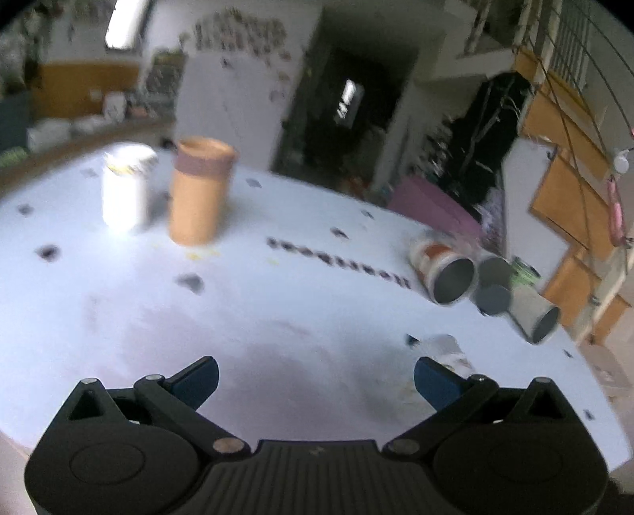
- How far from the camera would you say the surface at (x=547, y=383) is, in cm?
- 7.0 cm
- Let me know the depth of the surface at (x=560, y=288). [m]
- 0.591 m
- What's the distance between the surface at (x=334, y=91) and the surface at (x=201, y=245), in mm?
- 4112 mm
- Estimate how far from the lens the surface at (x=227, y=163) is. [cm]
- 29.6 cm
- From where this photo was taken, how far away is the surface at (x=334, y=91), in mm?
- 3708 mm
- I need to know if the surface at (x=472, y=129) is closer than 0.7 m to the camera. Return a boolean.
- false
